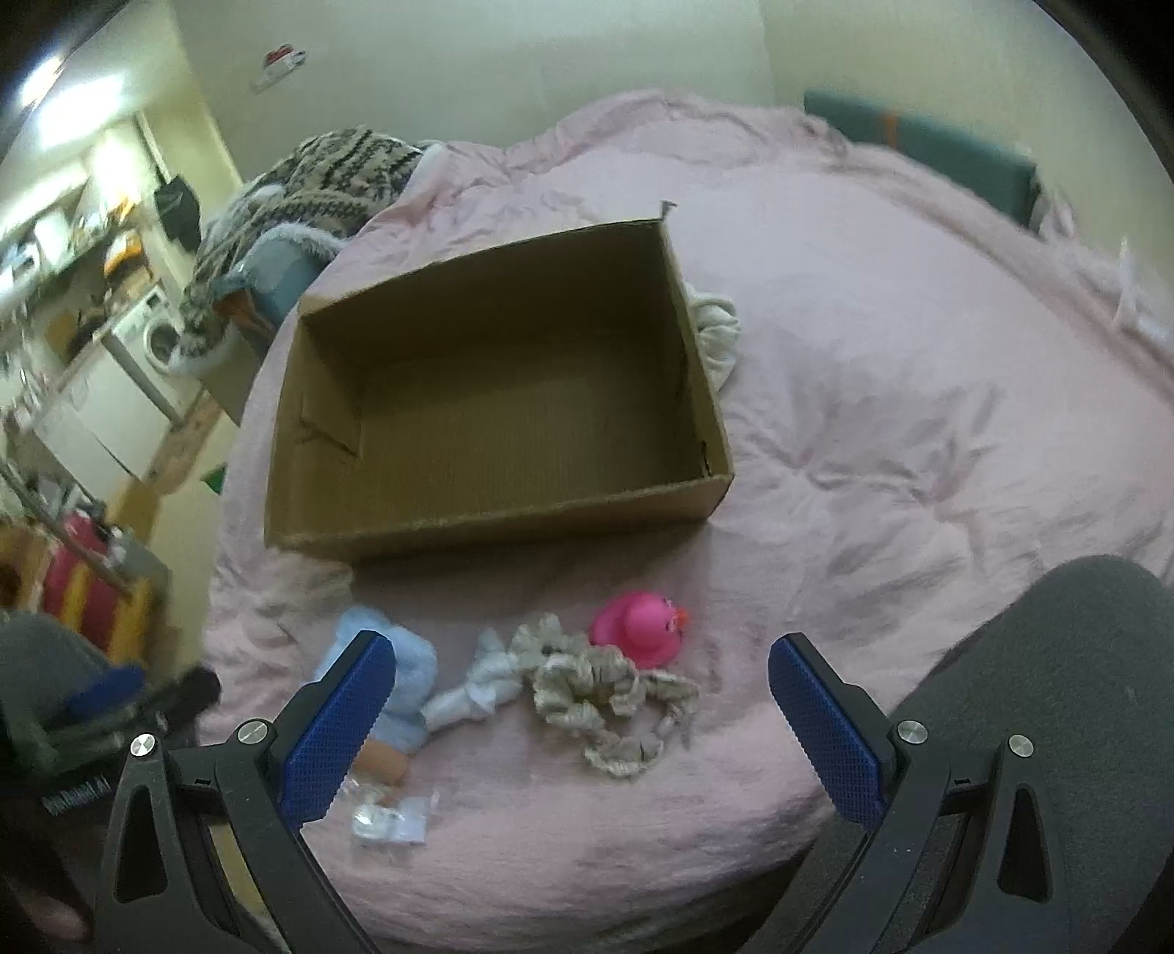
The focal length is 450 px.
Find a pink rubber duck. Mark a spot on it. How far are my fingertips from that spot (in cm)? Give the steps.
Where the fingertips would meet: pixel (587, 633), depth ≈ 12.9 cm
Pink rubber duck: pixel (638, 627), depth ≈ 21.5 cm
Ahead = object depth − fingertip depth = 21.5 − 12.9 = 8.6 cm
Right of the fingertips ≈ 2.6 cm
Down from the fingertips ≈ 2.1 cm
Straight-line distance = √(ahead² + right² + down²) = √(8.6² + 2.6² + 2.1²) = 9.2 cm
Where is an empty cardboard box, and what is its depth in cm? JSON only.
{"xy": [499, 525], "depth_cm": 23.7}
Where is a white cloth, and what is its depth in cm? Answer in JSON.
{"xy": [715, 335], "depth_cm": 34.2}
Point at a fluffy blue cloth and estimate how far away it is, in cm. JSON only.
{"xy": [408, 678], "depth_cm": 21.3}
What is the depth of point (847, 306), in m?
0.383
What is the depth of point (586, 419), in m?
0.329
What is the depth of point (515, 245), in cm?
25.8
